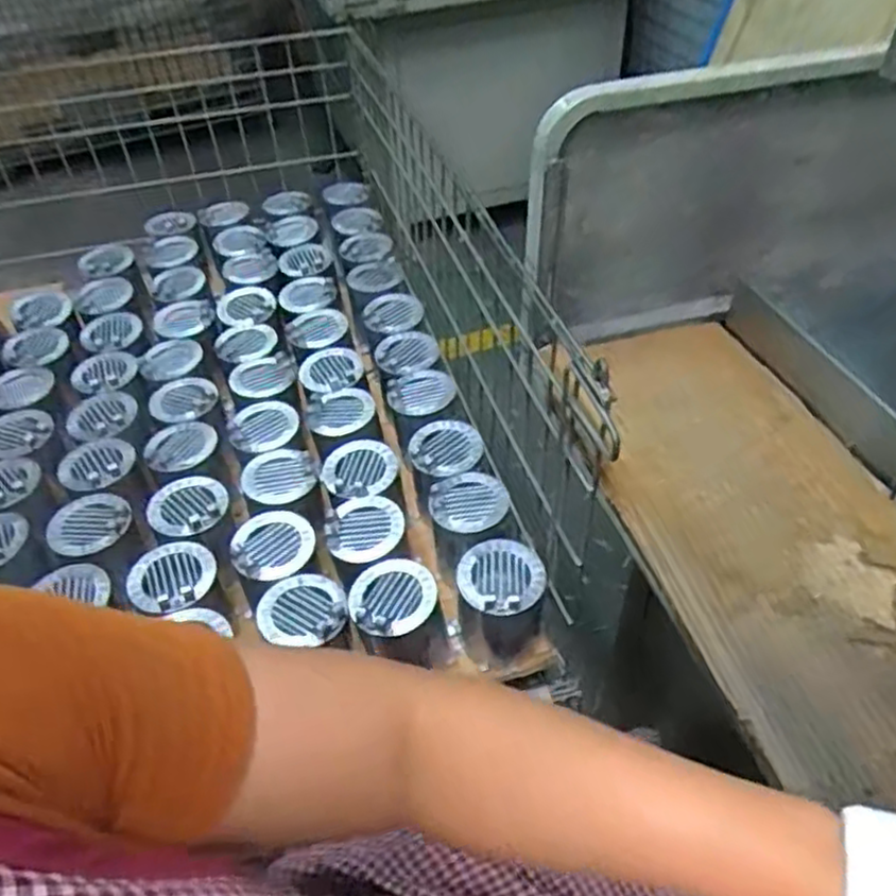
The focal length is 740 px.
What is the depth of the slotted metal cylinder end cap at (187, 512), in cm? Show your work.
Endpoints: (146, 508), (228, 508)
Actual size ~ 9.3 cm
Size in pixels = 228 - 146 = 82 px
Distance = focal length * actual size / size in pixels = 740 * 9.3 / 82 = 83.9 cm
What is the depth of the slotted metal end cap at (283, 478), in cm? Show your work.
Endpoints: (240, 478), (317, 478)
Actual size ~ 9.1 cm
Size in pixels = 317 - 240 = 77 px
Distance = focal length * actual size / size in pixels = 740 * 9.1 / 77 = 87.5 cm
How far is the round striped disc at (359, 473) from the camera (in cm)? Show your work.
Endpoints: (320, 471), (399, 471)
Actual size ~ 9.3 cm
Size in pixels = 399 - 320 = 79 px
Distance = focal length * actual size / size in pixels = 740 * 9.3 / 79 = 87.1 cm
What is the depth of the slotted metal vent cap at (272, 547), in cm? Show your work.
Endpoints: (229, 546), (315, 546)
Actual size ~ 9.1 cm
Size in pixels = 315 - 229 = 86 px
Distance = focal length * actual size / size in pixels = 740 * 9.1 / 86 = 78.3 cm
